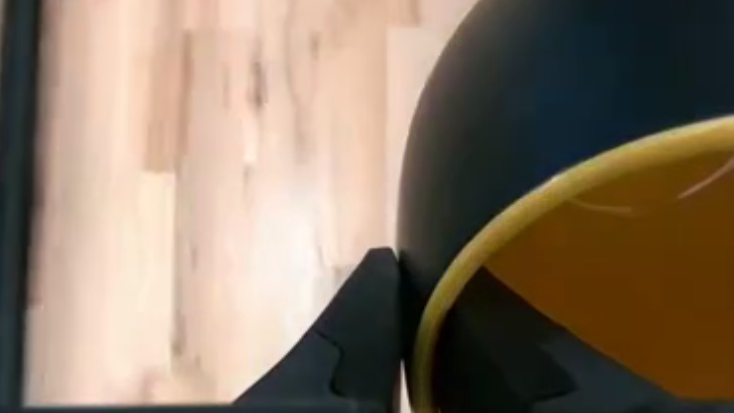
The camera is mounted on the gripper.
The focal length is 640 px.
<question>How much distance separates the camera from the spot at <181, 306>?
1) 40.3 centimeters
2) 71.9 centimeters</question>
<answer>1)</answer>
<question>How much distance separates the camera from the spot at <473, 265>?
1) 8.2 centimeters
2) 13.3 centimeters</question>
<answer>1)</answer>
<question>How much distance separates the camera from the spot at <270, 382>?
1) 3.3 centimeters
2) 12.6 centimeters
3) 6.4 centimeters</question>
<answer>3)</answer>
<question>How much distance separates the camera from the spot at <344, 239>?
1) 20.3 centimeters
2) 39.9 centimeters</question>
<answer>2)</answer>
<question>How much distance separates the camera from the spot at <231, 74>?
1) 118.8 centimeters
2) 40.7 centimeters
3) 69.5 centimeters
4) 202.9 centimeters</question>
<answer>2)</answer>
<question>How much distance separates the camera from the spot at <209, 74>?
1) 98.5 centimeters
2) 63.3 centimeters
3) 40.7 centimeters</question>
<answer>3)</answer>
